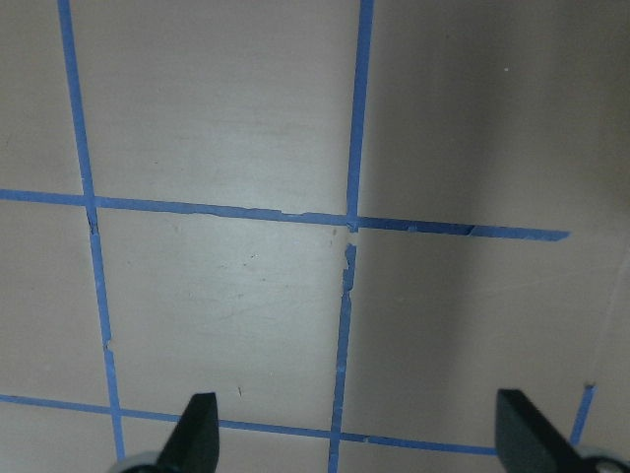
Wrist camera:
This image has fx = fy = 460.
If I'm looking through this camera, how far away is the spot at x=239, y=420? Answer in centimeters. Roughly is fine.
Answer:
49 centimeters
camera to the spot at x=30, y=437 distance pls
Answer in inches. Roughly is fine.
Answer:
20 inches
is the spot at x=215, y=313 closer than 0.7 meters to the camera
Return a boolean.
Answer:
true
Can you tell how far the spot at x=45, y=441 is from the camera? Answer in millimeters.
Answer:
522 millimeters
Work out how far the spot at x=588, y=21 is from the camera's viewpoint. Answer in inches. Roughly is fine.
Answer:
13 inches
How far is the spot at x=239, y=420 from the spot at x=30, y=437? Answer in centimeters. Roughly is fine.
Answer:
25 centimeters
